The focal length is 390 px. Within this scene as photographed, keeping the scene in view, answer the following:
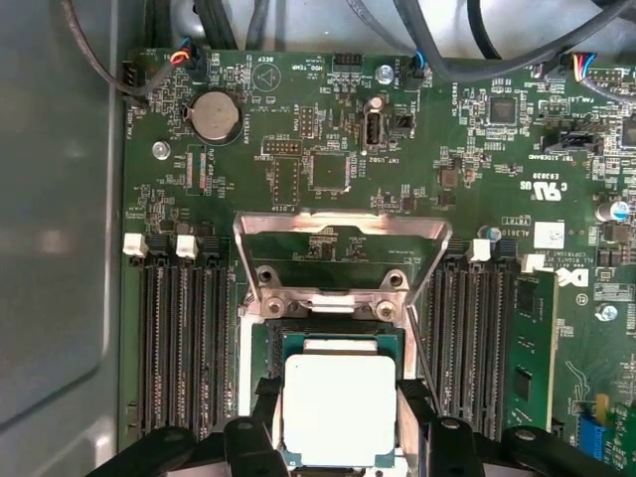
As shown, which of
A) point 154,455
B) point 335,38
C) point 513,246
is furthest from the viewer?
point 335,38

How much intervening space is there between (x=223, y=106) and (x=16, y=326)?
0.351 ft

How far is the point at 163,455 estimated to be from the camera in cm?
9.2

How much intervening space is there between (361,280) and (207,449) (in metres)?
0.093

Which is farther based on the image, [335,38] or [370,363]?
[335,38]

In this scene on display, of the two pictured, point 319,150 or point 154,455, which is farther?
point 319,150

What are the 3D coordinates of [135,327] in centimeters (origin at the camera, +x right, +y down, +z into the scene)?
(-7.9, 3.6, 16.9)

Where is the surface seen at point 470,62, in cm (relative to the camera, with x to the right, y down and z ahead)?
(6.6, -7.9, 16.9)

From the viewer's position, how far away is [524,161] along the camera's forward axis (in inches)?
6.72

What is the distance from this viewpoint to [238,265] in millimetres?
171

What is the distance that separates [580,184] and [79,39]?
0.205 m

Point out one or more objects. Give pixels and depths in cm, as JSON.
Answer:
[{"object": "cpu", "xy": [340, 404], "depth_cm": 14.5}, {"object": "dark metal-framed socket", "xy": [332, 301], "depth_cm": 17.0}]

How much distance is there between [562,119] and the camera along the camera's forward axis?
0.170 meters

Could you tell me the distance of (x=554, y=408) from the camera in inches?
6.81

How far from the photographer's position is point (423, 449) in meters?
0.105

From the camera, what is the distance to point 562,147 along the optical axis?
0.545 feet

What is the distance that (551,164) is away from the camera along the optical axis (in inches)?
6.72

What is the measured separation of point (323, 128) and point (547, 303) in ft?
0.366
